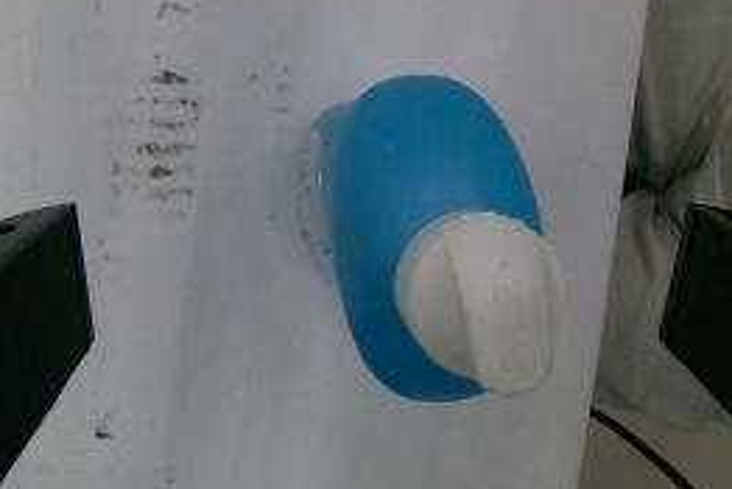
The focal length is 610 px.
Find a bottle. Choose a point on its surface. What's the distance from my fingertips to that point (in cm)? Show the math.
Where the fingertips would meet: at (373, 252), depth ≈ 11.4 cm
Bottle: at (434, 255), depth ≈ 11.9 cm
Forward = object depth - fingertip depth = 11.9 - 11.4 = 0.5 cm
Right of the fingertips ≈ 1.2 cm
Down from the fingertips ≈ 0.1 cm
Total distance = √(forward² + right² + down²) = √(0.5² + 1.2² + 0.1²) = 1.3 cm
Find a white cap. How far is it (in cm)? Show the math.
Pixel: (479, 278)
Opposite edges: (394, 280), (560, 318)
Size in pixels = √((560 - 394)² + (318 - 280)²) = 170 px
Real size ≈ 3.3 cm
Depth = focal length × real size / size in pixels = 610 × 3.3 / 170 = 11.8 cm
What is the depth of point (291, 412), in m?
0.314
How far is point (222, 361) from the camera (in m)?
0.308
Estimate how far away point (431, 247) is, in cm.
12.0
